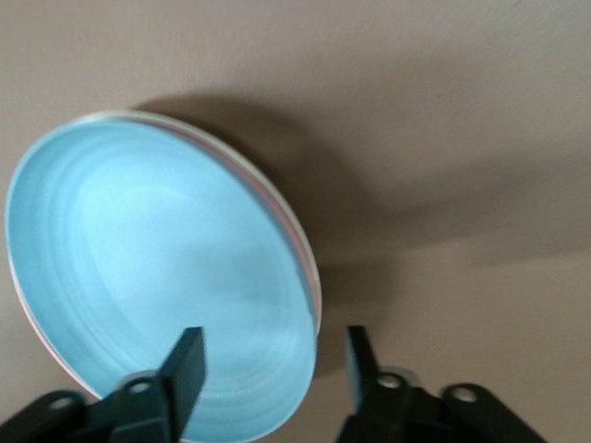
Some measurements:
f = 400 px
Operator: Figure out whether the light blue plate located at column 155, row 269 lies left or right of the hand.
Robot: I'm going with left.
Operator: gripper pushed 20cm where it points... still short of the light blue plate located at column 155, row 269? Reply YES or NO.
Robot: NO
